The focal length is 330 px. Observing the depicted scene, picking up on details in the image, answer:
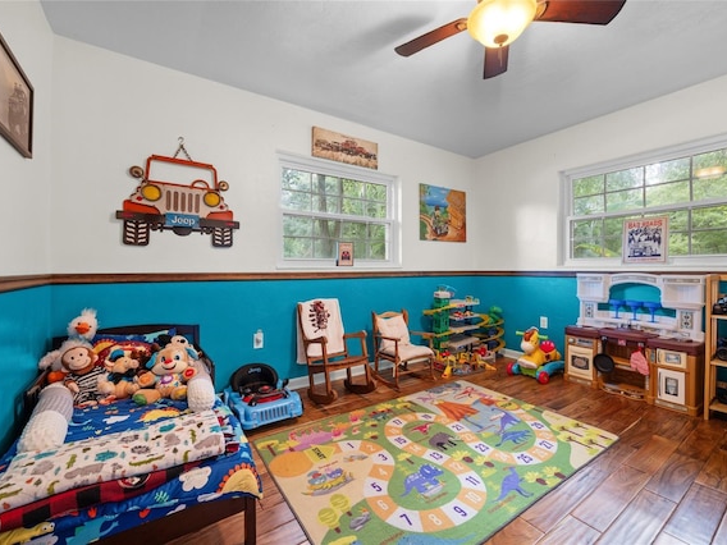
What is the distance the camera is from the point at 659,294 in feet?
9.42

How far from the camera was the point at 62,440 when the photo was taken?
142cm

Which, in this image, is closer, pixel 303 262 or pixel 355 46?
pixel 355 46

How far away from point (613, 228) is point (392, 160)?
2469 millimetres

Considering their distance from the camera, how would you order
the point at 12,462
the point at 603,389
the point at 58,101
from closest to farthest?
the point at 12,462 → the point at 58,101 → the point at 603,389

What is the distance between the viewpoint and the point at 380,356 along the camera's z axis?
324cm

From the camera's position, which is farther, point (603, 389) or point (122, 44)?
point (603, 389)

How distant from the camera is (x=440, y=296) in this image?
3907mm

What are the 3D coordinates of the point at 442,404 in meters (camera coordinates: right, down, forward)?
(0.66, 1.10, 2.69)

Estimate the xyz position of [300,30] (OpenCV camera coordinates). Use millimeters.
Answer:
(-411, -1582, 2136)

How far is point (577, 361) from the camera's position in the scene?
3.17 metres

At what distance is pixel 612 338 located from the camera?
294cm

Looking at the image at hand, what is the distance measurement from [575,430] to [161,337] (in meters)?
2.96

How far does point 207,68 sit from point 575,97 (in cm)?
316

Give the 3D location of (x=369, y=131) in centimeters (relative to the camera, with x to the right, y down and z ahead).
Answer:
(7, -157, 361)

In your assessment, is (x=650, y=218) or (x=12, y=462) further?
(x=650, y=218)

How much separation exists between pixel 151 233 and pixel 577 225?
4.20 metres

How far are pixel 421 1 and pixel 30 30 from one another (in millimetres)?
2192

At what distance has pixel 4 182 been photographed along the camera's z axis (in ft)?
5.03

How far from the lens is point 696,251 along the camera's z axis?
111 inches

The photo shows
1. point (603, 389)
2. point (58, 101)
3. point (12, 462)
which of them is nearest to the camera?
point (12, 462)

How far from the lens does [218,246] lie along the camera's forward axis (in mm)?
2762

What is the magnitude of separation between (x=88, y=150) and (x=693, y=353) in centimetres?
470
